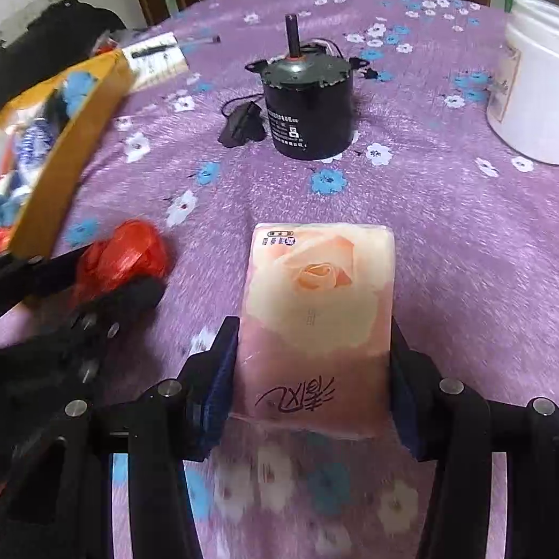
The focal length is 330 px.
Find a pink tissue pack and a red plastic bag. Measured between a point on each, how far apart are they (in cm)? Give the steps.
Pink tissue pack: at (314, 331), depth ≈ 10.1 cm
Red plastic bag: at (136, 251), depth ≈ 14.1 cm
Difference across the image ≈ 8.6 cm
Depth difference = 14.1 - 10.1 = 4.0 cm
Total distance = sqrt(difference across the image^2 + depth difference^2) = sqrt(8.6^2 + 4.0^2) = 9.5 cm
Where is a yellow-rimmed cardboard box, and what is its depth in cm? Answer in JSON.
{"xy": [40, 218], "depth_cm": 18.2}
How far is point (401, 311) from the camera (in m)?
0.147
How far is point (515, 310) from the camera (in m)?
0.139
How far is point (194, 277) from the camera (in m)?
0.168
